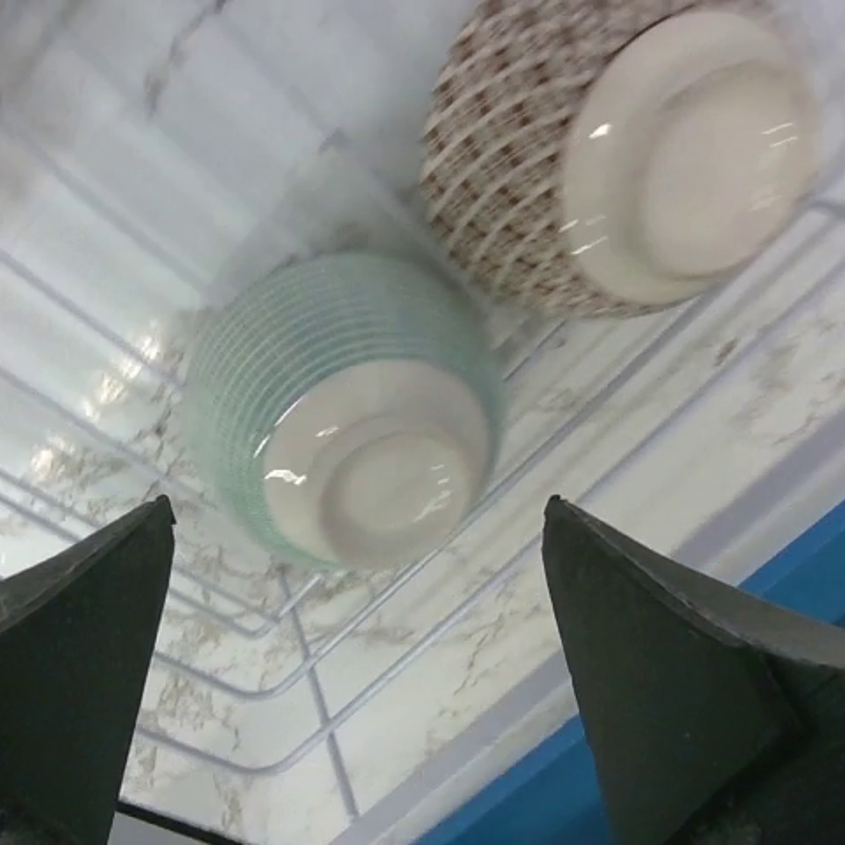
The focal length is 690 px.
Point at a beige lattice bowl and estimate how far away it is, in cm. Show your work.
Position in the image: (534, 69)
Edges: (426, 158), (814, 158)
Size in pixels = 814 - 426 = 388 px
Real size ≈ 10.2 cm
Distance = focal length · real size / size in pixels = 690 · 10.2 / 388 = 18.1 cm
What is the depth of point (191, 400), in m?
0.22
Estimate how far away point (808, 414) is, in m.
0.33
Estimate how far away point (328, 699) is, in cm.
34.6
